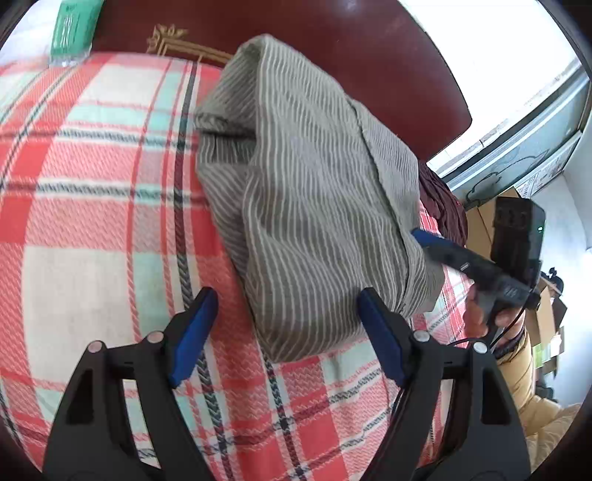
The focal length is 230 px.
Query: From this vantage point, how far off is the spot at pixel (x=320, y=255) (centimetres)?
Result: 12.2
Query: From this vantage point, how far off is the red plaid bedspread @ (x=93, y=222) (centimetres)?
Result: 9.6
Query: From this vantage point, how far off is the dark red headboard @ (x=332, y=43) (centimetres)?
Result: 23.2
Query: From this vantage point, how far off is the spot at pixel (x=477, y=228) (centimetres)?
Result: 97.1
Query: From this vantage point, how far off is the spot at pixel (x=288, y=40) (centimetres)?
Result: 22.0
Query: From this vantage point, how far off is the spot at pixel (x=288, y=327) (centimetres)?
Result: 10.4
